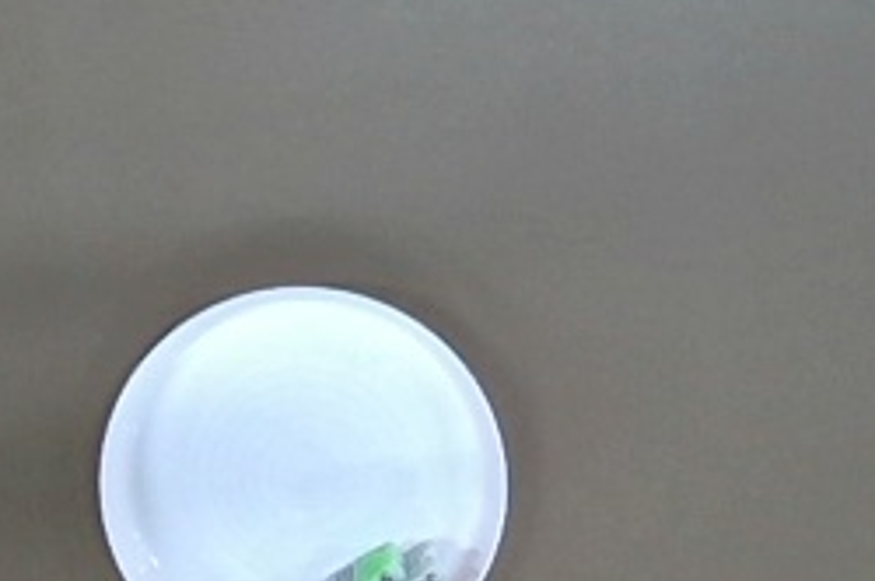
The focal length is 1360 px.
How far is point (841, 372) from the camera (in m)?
0.622
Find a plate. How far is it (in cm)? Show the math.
Pixel: (302, 428)
Edge pixels: (99, 484), (505, 484)
Apparent size = 505 - 99 = 406 px
Actual size ~ 18.5 cm
Depth = focal length * actual size / apparent size = 1360 * 18.5 / 406 = 62.0 cm
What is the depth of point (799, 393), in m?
0.623
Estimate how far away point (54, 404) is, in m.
0.630
